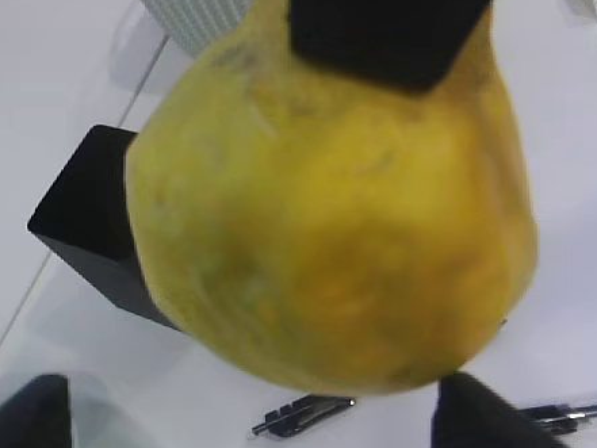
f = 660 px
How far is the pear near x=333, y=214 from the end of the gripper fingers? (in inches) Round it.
That's about 2 inches.
